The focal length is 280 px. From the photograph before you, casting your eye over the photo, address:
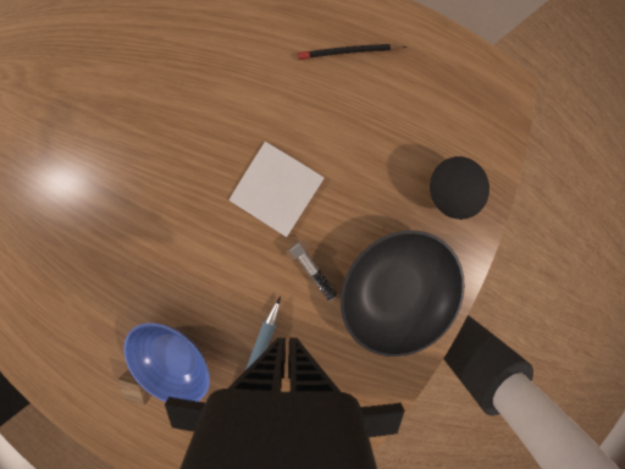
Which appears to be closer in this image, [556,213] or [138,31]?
[138,31]

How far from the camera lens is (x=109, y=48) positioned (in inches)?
9.28

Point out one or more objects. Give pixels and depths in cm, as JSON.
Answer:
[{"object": "pencil", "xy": [348, 50], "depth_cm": 23.8}, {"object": "ball", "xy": [459, 187], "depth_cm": 20.8}, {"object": "bowl", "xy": [402, 293], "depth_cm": 27.0}, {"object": "marker", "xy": [265, 334], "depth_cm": 26.4}, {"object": "cube", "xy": [133, 389], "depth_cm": 25.2}, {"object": "bolt", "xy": [311, 268], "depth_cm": 25.4}]

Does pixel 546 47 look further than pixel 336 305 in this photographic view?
Yes

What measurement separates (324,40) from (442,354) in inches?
14.42

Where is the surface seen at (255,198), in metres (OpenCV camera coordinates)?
(-0.053, -0.034, 0.257)

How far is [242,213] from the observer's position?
0.26 meters

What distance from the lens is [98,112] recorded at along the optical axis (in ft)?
0.81

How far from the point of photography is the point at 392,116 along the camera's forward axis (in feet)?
0.83

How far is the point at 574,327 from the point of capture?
46.35 inches

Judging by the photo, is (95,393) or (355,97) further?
(95,393)

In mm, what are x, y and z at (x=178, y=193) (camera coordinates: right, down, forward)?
(-134, -42, 260)

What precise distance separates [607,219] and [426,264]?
1982 mm

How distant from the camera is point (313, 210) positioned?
10.37 inches

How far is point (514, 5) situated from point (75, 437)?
1.14 m

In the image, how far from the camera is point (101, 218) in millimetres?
261

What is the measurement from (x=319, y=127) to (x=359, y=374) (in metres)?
0.26

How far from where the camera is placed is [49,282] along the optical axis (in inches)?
10.65
